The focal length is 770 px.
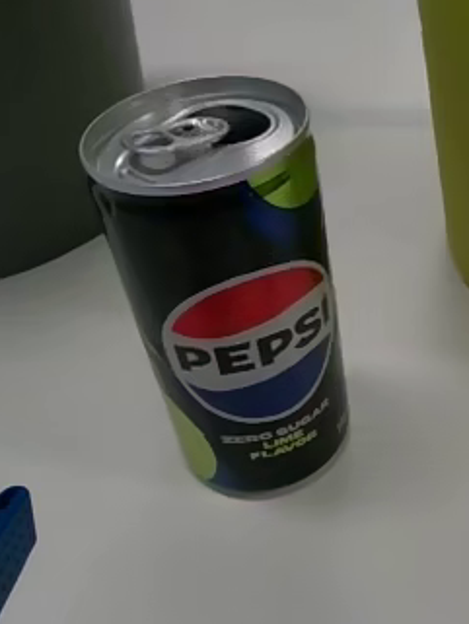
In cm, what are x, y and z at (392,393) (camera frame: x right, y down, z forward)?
(4.9, 2.6, 23.7)

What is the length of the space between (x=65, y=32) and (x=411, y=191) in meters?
0.15

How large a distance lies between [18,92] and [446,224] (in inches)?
6.50

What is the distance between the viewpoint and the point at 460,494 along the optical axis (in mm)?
204

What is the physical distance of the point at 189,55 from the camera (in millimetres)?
484

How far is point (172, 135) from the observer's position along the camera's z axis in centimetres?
17.3

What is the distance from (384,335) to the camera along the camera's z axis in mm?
258

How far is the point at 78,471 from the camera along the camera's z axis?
9.31 inches

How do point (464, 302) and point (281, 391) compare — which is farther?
point (464, 302)

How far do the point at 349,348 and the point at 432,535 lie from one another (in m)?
0.08

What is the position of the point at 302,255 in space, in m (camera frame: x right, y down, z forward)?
(0.016, -0.013, 0.175)

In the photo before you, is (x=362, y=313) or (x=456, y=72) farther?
(x=362, y=313)

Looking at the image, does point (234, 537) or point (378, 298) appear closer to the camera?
point (234, 537)

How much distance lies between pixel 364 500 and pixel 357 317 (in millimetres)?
76

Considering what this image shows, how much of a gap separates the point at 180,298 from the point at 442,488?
9.3 centimetres

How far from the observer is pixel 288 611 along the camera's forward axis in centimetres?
18.8

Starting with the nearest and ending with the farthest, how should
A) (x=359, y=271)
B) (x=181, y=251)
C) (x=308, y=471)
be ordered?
(x=181, y=251)
(x=308, y=471)
(x=359, y=271)

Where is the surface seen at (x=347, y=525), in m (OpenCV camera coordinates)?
(0.030, 0.057, 0.204)

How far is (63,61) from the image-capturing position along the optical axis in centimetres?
29.4

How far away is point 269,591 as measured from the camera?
19.3 centimetres

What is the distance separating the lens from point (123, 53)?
325 millimetres

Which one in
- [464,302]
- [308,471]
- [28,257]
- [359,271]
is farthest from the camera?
[28,257]

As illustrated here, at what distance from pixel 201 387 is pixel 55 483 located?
7.1 centimetres
